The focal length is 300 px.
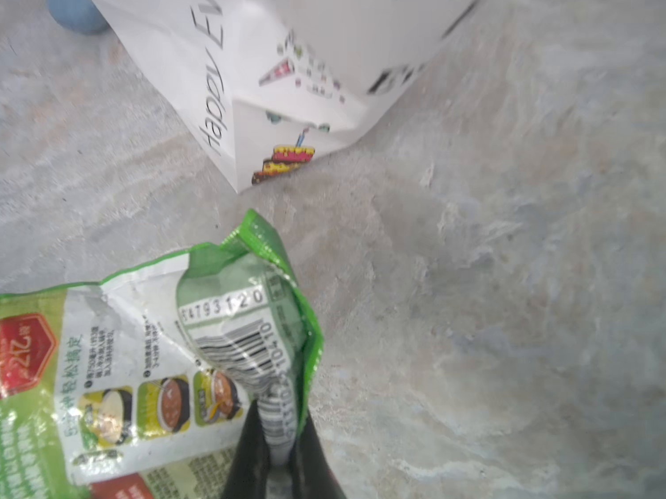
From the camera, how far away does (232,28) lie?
124 mm

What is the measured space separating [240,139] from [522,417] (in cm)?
28.0

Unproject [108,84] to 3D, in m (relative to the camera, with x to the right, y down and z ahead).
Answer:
(-0.214, -0.147, 0.252)

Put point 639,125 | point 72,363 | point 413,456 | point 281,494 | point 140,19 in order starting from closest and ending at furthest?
point 281,494 → point 72,363 → point 140,19 → point 413,456 → point 639,125

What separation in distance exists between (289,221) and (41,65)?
0.933 feet

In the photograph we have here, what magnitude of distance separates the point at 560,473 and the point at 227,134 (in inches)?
12.97

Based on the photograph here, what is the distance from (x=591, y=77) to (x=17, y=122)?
1.716 ft

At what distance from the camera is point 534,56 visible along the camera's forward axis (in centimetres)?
29.5

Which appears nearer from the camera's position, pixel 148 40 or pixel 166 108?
pixel 148 40

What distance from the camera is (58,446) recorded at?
7.9 cm

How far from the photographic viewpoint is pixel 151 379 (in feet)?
0.288

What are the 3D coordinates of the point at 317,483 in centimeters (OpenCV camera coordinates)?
(-0.4, 4.6, 6.4)

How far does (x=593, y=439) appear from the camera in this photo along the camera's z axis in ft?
0.841

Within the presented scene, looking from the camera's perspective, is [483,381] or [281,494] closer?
[281,494]

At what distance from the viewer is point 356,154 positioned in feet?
0.875

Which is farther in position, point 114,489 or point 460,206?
point 460,206

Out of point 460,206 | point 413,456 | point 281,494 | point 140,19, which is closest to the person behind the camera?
point 281,494

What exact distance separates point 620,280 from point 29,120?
528 mm

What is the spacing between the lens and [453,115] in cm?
28.1

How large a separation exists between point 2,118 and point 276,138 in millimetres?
287

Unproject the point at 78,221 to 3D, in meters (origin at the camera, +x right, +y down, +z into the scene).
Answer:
(-0.227, -0.023, 0.233)

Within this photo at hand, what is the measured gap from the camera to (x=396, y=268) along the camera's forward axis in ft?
0.845

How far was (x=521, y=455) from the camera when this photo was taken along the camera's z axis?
24.9cm
